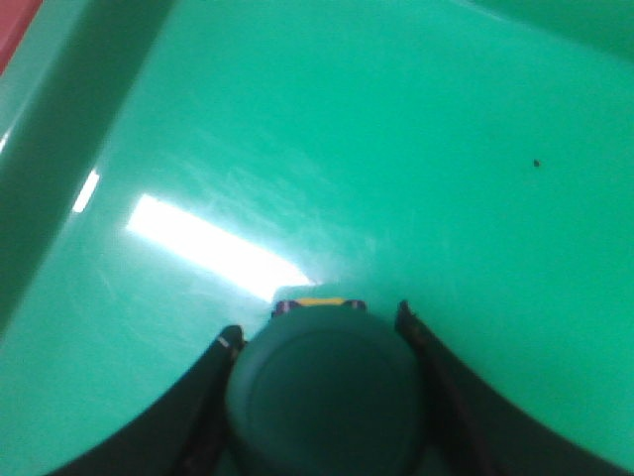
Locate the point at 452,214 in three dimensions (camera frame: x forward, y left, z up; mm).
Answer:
(167, -47, 4)

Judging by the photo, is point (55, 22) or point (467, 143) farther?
point (467, 143)

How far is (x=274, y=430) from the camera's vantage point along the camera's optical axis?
0.081m

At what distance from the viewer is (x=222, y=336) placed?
0.104m

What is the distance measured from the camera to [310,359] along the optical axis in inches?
3.41

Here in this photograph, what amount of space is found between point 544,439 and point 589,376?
4.43 inches

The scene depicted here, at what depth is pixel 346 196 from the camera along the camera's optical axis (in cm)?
16.8

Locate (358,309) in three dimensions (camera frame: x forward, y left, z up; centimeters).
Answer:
(9.6, -0.9, -1.6)

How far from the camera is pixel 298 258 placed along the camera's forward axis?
165 millimetres

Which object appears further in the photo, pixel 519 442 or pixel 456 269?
pixel 456 269

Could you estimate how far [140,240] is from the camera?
6.49 inches

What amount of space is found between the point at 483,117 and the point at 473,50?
0.026 m

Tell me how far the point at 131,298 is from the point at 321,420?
10.1 centimetres

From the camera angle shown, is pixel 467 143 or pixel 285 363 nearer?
pixel 285 363

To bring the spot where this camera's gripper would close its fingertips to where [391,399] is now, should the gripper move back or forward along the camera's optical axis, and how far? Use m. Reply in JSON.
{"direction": "back", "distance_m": 0.032}

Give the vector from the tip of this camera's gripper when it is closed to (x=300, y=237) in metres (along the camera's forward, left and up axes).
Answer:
(0.049, 0.008, 0.028)

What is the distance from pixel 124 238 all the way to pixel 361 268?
3.16 inches

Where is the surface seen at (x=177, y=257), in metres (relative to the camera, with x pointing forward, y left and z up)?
(0.164, 0.046, -0.010)

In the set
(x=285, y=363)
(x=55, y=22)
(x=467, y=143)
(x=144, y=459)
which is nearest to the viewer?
(x=144, y=459)

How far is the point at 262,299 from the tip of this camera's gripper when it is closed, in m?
0.051

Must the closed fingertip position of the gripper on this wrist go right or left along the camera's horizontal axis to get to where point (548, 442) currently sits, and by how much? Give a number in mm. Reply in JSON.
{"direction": "right", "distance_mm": 29}

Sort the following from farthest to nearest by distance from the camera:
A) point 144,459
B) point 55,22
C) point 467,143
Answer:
1. point 467,143
2. point 55,22
3. point 144,459

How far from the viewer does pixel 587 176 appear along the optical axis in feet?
0.557

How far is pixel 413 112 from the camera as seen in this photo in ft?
0.566

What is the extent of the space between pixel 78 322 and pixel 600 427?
0.172 meters

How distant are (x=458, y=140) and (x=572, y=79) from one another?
0.158ft

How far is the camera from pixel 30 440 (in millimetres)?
154
